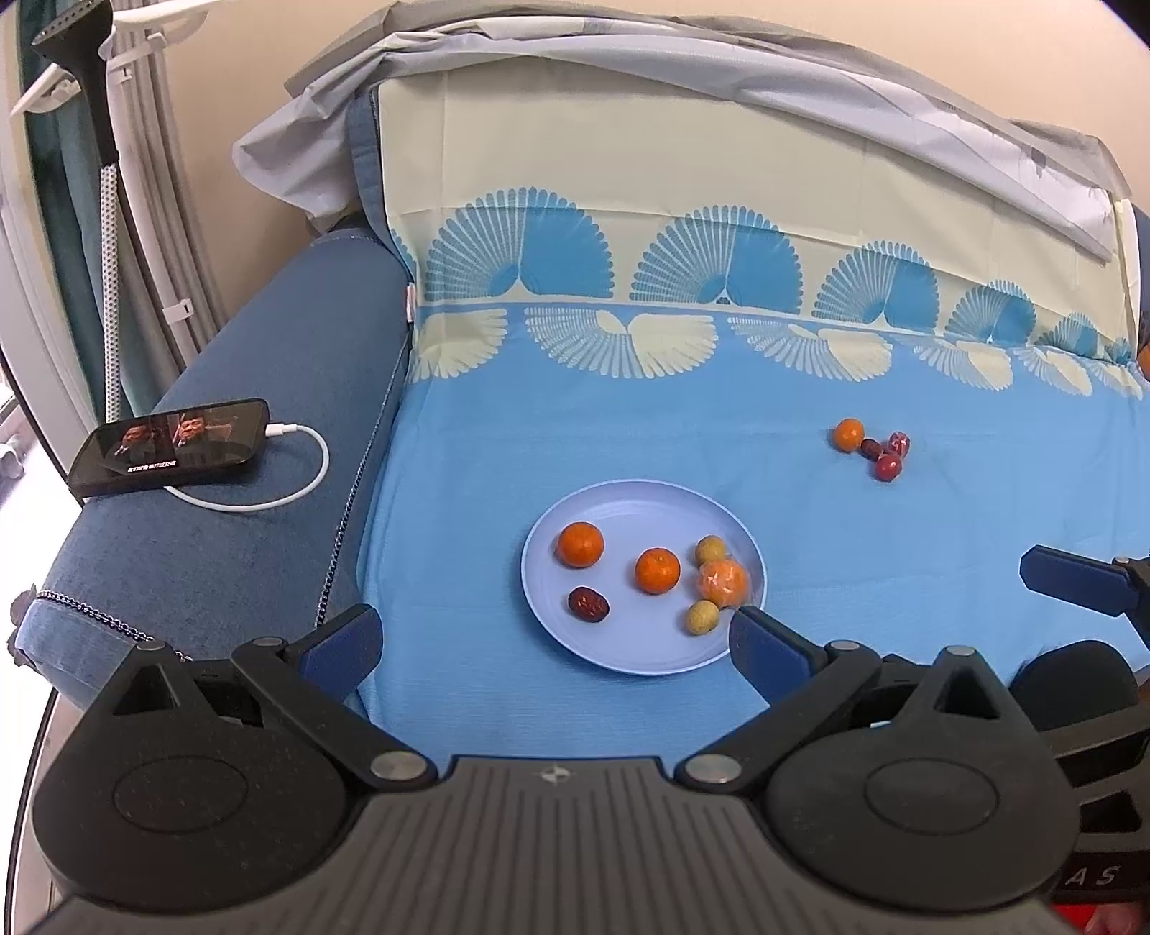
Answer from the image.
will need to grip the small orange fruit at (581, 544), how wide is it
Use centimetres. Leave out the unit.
3.8
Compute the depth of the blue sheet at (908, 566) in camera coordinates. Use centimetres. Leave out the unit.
43.7
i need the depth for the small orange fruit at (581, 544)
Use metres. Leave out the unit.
0.438
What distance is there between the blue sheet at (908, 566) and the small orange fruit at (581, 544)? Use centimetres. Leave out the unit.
32.4
